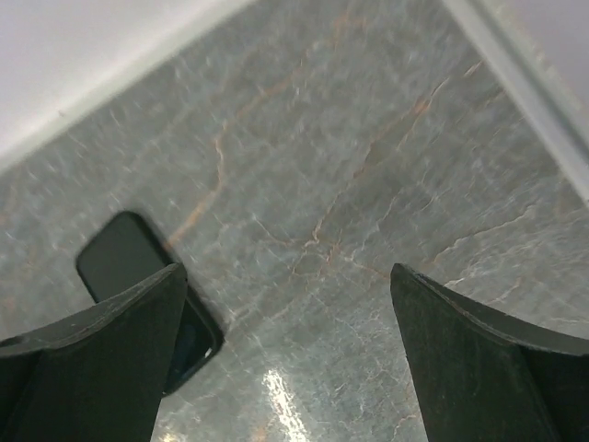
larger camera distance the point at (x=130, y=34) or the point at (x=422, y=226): the point at (x=130, y=34)
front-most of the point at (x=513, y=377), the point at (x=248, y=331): the point at (x=513, y=377)
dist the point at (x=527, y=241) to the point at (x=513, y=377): 196 millimetres
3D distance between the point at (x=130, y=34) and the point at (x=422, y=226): 321 millimetres
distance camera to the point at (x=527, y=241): 229 millimetres
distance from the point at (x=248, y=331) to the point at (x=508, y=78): 262 millimetres
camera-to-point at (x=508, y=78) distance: 247 millimetres
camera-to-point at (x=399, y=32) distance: 274 millimetres
